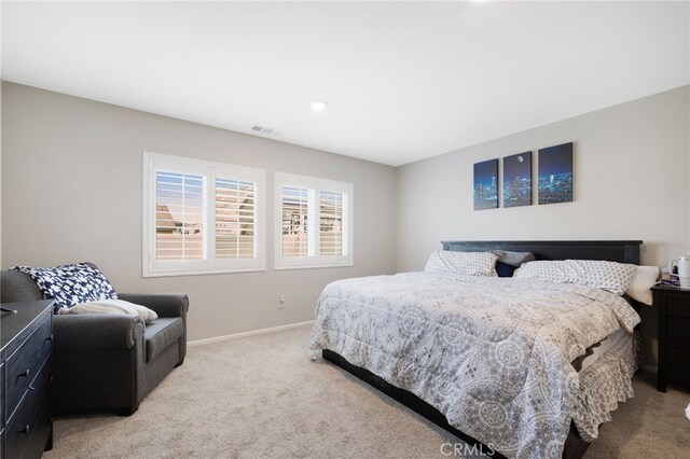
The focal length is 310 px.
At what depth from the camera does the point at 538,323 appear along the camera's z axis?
5.35ft

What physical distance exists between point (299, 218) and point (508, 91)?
2.84 meters

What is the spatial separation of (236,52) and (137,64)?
32.4 inches

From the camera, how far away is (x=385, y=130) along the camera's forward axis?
12.2ft

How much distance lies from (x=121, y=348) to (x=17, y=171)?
195 centimetres

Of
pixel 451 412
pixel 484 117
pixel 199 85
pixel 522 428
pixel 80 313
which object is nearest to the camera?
pixel 522 428

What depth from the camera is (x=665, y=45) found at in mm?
2102

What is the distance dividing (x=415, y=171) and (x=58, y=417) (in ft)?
15.8

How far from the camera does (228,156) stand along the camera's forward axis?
3754 millimetres

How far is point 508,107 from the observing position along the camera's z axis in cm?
307

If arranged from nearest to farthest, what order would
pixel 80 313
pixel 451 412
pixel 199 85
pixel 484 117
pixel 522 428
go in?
pixel 522 428
pixel 451 412
pixel 80 313
pixel 199 85
pixel 484 117

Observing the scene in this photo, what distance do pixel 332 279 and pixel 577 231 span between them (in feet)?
10.0

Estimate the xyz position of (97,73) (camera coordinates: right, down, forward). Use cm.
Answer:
(-199, -125, 249)

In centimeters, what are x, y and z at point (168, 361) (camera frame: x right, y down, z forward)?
(-148, 111, 259)

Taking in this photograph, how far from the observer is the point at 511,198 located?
3.78 meters

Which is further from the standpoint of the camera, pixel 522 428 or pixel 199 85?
pixel 199 85

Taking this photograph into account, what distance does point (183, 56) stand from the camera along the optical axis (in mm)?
2252

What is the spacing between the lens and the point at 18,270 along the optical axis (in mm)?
2178

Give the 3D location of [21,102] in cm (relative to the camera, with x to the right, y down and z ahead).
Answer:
(-279, -109, 267)

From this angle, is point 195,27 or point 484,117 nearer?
point 195,27

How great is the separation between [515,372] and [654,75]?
8.90 ft

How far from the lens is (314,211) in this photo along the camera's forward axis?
4484 mm

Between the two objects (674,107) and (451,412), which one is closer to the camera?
(451,412)
